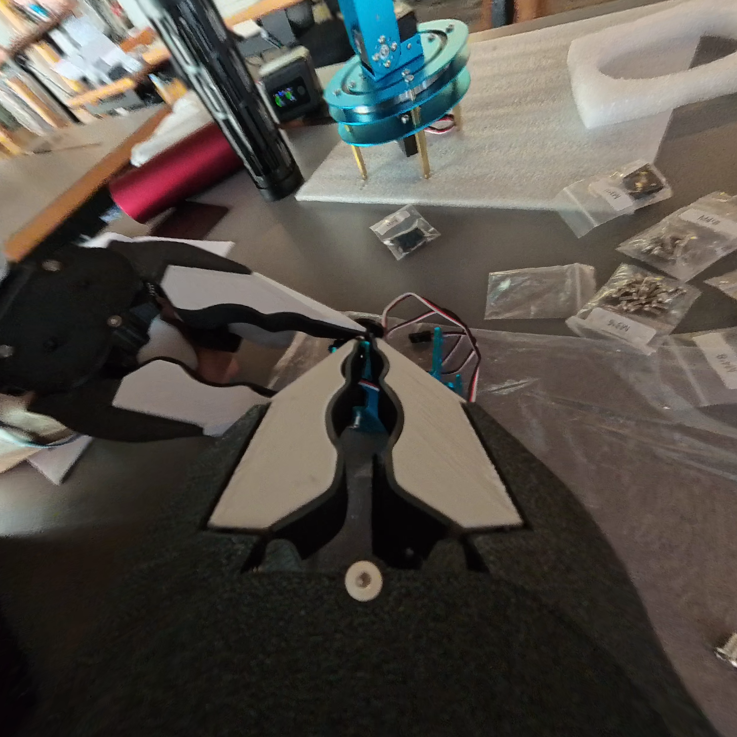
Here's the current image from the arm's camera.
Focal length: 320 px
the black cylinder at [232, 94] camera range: 0.310 m
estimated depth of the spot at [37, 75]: 2.987 m
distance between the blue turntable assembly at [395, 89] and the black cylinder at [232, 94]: 0.170 m
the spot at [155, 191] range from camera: 0.442 m
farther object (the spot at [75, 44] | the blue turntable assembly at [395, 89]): the spot at [75, 44]
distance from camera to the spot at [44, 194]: 0.840 m
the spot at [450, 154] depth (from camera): 0.304 m
